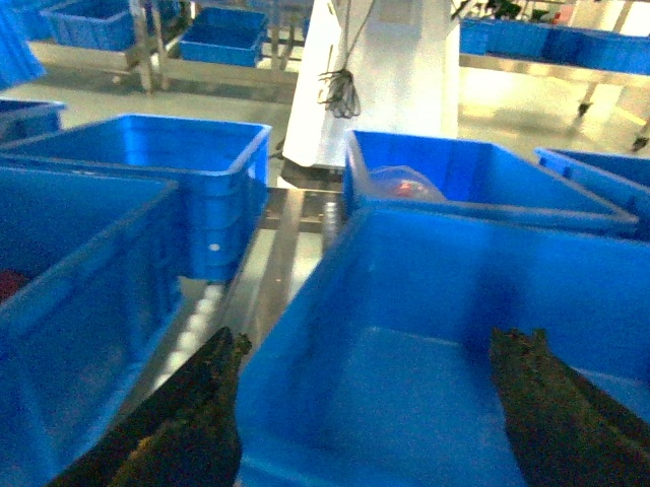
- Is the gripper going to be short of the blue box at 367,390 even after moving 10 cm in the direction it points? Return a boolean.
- true
